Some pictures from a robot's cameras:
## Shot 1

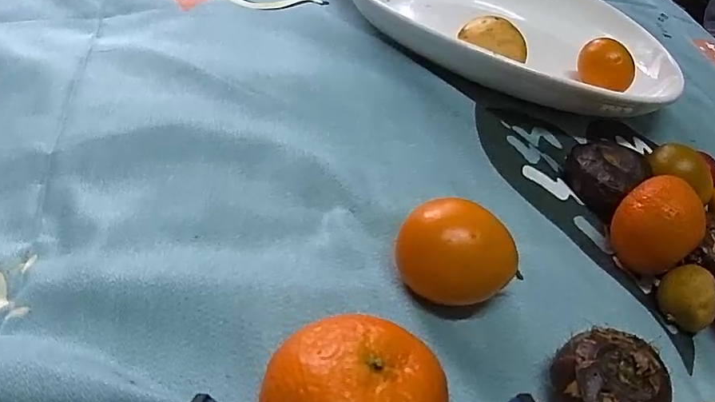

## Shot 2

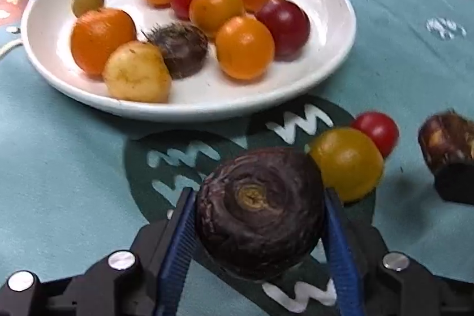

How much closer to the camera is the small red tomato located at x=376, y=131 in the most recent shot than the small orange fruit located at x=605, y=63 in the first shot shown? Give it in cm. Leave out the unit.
6.3
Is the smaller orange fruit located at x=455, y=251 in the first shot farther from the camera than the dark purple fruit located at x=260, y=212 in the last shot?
Yes.
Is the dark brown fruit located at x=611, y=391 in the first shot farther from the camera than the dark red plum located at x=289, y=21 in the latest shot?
No.
